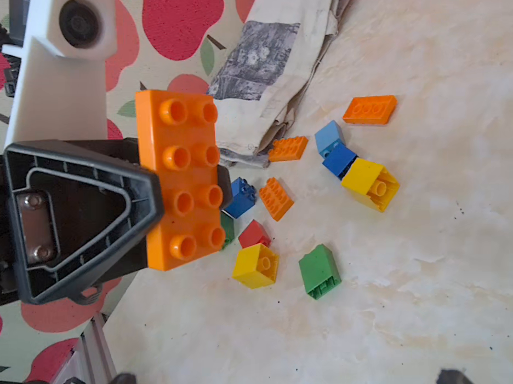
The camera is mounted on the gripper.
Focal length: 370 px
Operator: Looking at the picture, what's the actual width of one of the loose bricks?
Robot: I'd estimate 4.9cm.
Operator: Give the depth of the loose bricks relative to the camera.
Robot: About 39.8cm.
